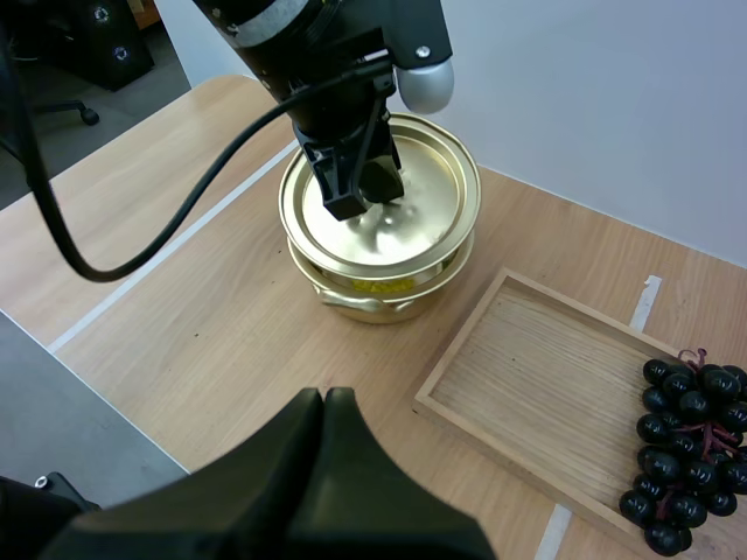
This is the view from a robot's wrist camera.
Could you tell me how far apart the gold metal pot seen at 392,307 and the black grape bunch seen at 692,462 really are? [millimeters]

232 mm

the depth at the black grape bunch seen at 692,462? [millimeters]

296 mm

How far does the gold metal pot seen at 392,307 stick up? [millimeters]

85 mm

